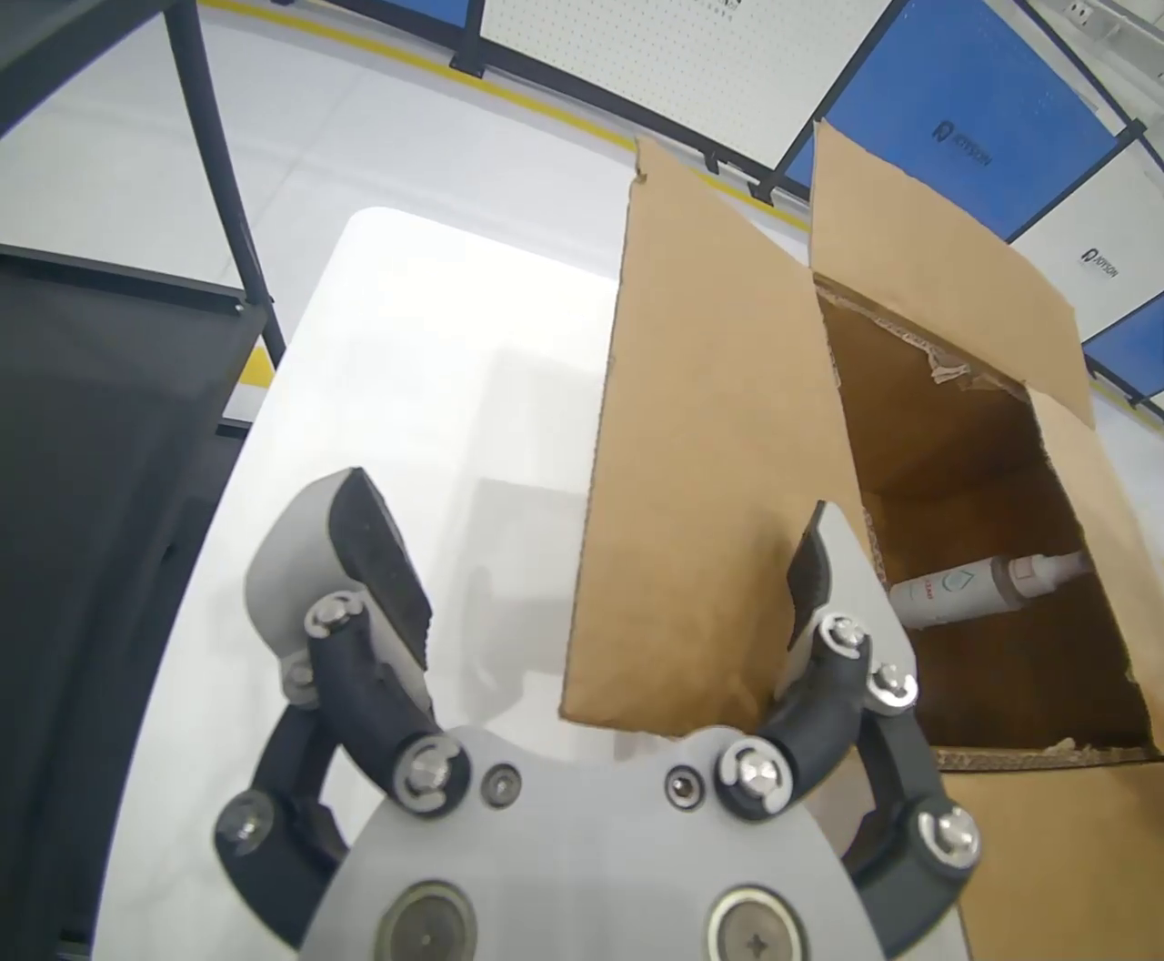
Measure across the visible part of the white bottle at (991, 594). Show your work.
Physical size ≈ 3.7 cm
Opposite edges: (985, 559), (995, 614)
Size in pixels = √((995 - 985)² + (614 - 559)²) = 56 px
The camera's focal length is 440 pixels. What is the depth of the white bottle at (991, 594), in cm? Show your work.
Distance = focal length · physical size / size in pixels = 440 · 3.7 / 56 = 29.1 cm
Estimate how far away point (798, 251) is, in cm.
203.6
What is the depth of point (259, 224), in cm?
107.2
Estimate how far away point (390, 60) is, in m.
1.597
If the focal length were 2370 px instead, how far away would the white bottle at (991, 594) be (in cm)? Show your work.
Distance = focal length · physical size / size in pixels = 2370 · 3.7 / 56 = 156.6 cm
